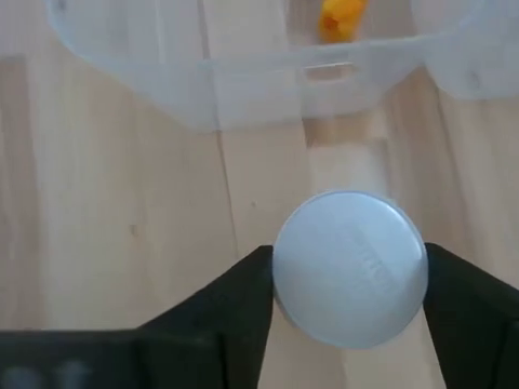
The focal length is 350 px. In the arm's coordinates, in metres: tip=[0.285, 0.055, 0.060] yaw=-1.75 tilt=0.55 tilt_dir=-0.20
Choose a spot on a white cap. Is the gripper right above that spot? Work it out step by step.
White cap: at (349, 265)
Going straight down, the gripper lands at: (336, 255)
Gap right in the picture ≈ 0.003 m
Gap up in the picture ≈ -0.004 m
Picture right, in the arm's axes = (cos(yaw), sin(yaw)) = (cos(-1.75), sin(-1.75)) = (-0.178, -0.984)
Picture up, in the arm's axes = (-sin(yaw), cos(yaw)) = (0.984, -0.178)
Move = gap right × picture right + gap up × picture up = 0.003 × (-0.178, -0.984) + (-0.004) × (0.984, -0.178) = (-0.004, -0.002) m
Target = tip + move = (0.285, 0.055) + (-0.004, -0.002) = (0.281, 0.053) m
Distance to move = √((-0.004)² + (-0.002)²) = 0.004 m
Lined up (within 0.02 m)? 0.004 < 0.02, so yes
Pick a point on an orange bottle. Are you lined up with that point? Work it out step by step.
Orange bottle: at (330, 23)
Going straight down, the gripper lands at: (336, 255)
Gap right in the picture ≈ 0.004 m
Gap up in the picture ≈ 0.124 m
Picture right, in the arm's axes = (cos(yaw), sin(yaw)) = (cos(-1.75), sin(-1.75)) = (-0.178, -0.984)
Picture up, in the arm's axes = (-sin(yaw), cos(yaw)) = (0.984, -0.178)
Move = gap right × picture right + gap up × picture up = 0.004 × (-0.178, -0.984) + 0.124 × (0.984, -0.178) = (0.121, -0.026) m
Target = tip + move = (0.285, 0.055) + (0.121, -0.026) = (0.406, 0.029) m
Distance to move = √(0.121² + (-0.026)²) = 0.124 m
Lined up (within 0.02 m)? 0.124 ≥ 0.02, so no
